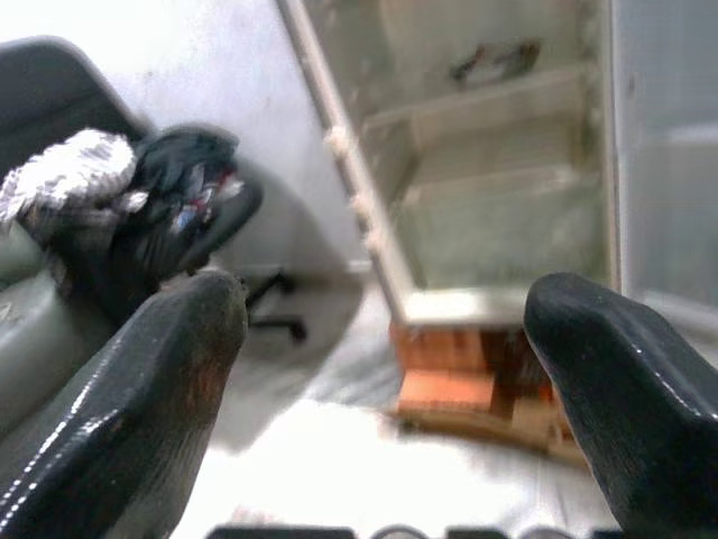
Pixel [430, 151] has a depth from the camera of 104 cm.
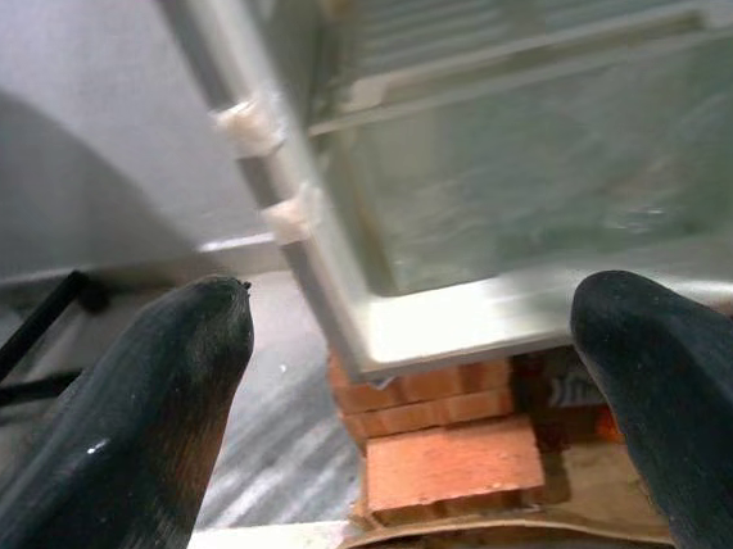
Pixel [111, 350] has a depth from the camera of 7 cm.
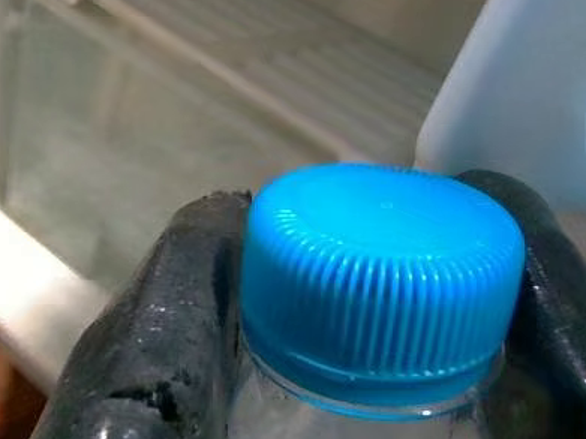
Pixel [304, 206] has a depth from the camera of 7 cm.
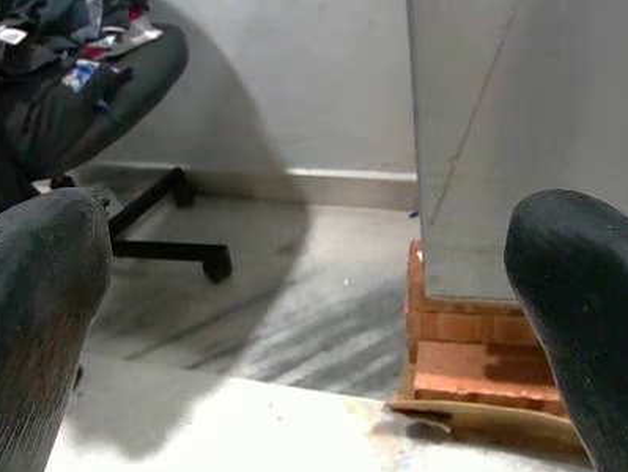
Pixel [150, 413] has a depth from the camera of 108 cm.
